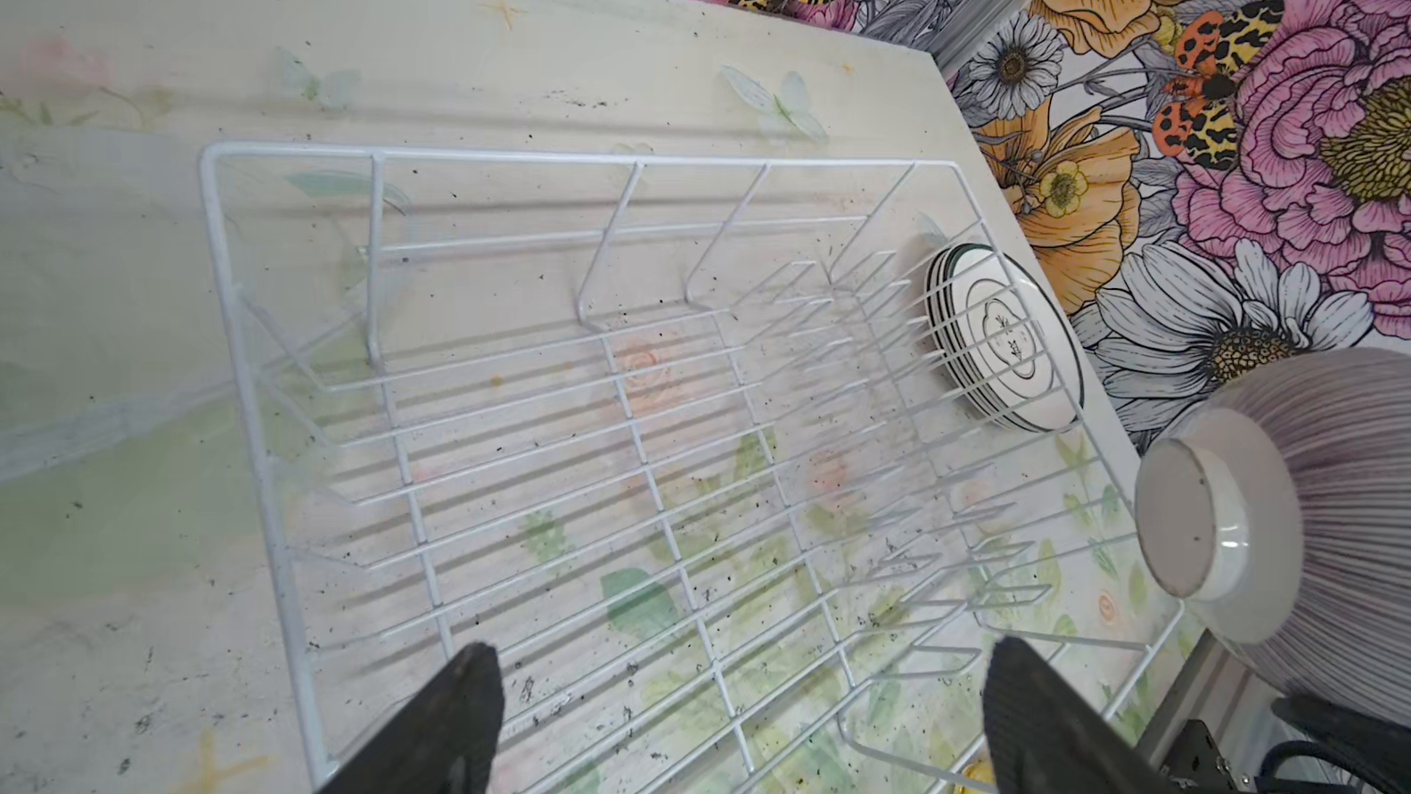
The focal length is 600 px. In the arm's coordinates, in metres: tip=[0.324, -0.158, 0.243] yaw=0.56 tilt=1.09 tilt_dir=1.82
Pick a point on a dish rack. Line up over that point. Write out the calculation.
Dish rack: pixel (618, 442)
Going straight down, the gripper lands at: (473, 708)
Gap right in the image ≈ 0.052 m
Gap up in the image ≈ 0.126 m
Image right, in the arm's axes = (cos(yaw), sin(yaw)) = (cos(0.56), sin(0.56)) = (0.847, 0.531)
Image up, in the arm's axes = (-sin(yaw), cos(yaw)) = (-0.531, 0.847)
Move = gap right × image right + gap up × image up = 0.052 × (0.847, 0.531) + 0.126 × (-0.531, 0.847) = (-0.023, 0.134) m
Goal = tip + move = (0.324, -0.158) + (-0.023, 0.134) = (0.301, -0.024) m
Distance to move = √((-0.023)² + 0.134²) = 0.136 m
Lined up already (within 0.02 m)? 0.136 ≥ 0.02, so no
